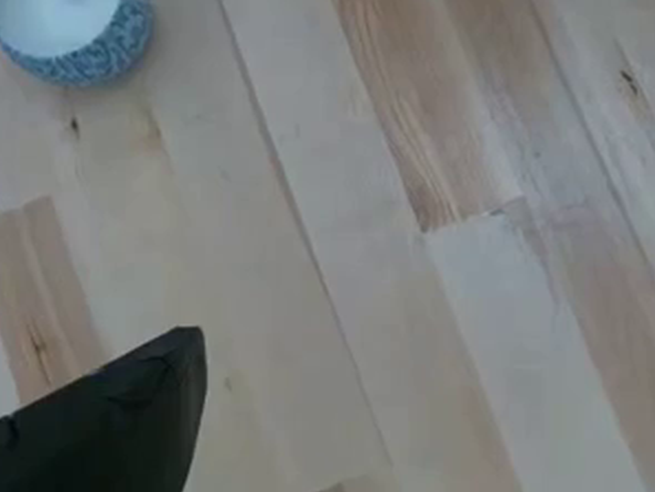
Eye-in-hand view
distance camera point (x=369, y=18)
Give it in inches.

About 11.9 inches from the camera.

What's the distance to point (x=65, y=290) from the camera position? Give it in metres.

About 0.305 metres from the camera.

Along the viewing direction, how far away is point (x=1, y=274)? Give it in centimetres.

That's 30.9 centimetres.

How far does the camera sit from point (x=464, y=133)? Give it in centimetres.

29.2 centimetres, roughly.

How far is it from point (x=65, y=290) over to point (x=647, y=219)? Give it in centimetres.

It's about 24.1 centimetres.

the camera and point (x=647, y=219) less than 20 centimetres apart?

no

